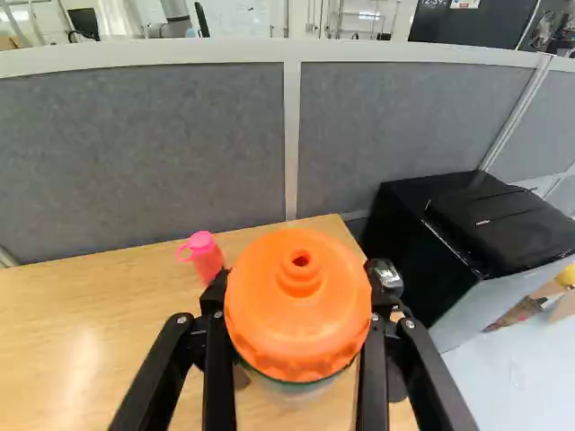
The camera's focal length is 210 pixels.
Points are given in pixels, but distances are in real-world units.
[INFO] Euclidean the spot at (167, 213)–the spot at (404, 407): 75 cm
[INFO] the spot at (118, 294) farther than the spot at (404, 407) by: 15 cm
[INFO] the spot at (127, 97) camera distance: 45 cm
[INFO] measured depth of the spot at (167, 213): 65 cm
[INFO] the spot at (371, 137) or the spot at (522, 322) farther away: The spot at (522, 322)
